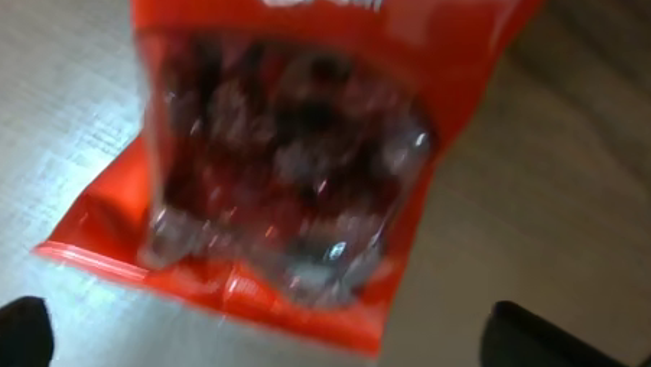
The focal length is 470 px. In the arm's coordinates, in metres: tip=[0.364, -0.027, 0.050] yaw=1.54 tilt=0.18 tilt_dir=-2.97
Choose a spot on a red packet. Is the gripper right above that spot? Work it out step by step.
Red packet: pixel (236, 208)
Where the gripper would land: (267, 210)
Gap right in the picture: about -0.006 m
Gap up in the picture: about 0.016 m
Picture right, in the arm's axes = (cos(yaw), sin(yaw)) = (cos(1.54), sin(1.54)) = (0.031, 1.000)
Picture up, in the arm's axes = (-sin(yaw), cos(yaw)) = (-1.000, 0.031)
Move = gap right * picture right + gap up * picture up = -0.006 * (0.031, 1.000) + 0.016 * (-1.000, 0.031) = (-0.016, -0.006) m
Goal = tip + move = (0.364, -0.027) + (-0.016, -0.006) = (0.348, -0.033) m
Length of the move = sqrt((-0.016)^2 + (-0.006)^2) = 0.017 m
Lined up (within 0.02 m)? 0.017 < 0.02, so yes
